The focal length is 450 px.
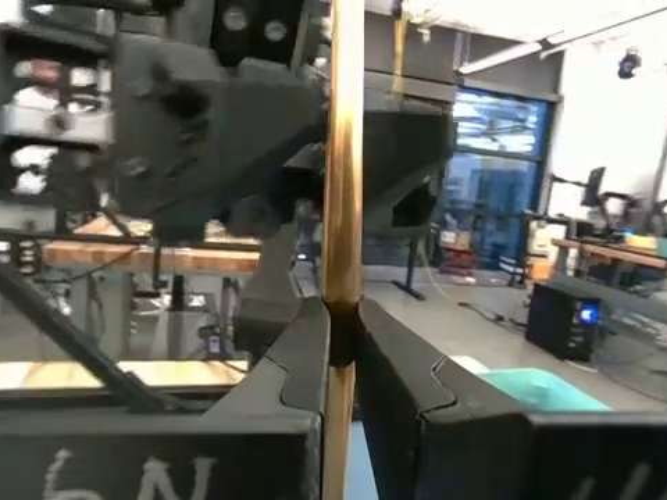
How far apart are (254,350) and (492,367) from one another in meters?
2.880

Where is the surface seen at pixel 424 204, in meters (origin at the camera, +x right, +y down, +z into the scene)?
(0.043, -0.022, 0.221)

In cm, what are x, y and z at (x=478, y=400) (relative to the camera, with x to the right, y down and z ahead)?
(2.0, 2.1, 6.4)

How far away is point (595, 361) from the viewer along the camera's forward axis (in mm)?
3362

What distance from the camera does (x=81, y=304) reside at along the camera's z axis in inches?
58.92

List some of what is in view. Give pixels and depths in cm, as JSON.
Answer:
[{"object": "slim gold-handled utensil", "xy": [342, 165], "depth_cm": 9.6}]

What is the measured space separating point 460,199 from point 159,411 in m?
5.082

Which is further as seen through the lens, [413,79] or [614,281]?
[413,79]

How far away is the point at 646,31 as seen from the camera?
4431mm

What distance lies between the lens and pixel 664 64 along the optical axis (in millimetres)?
4282

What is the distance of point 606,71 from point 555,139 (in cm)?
79.7

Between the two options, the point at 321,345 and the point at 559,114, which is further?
the point at 559,114

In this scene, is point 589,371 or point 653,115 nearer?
point 589,371

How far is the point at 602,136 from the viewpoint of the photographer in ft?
15.461

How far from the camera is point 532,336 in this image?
3631 millimetres

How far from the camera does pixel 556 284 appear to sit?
3.590m

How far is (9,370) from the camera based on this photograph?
57.6 cm

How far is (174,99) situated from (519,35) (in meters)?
5.455
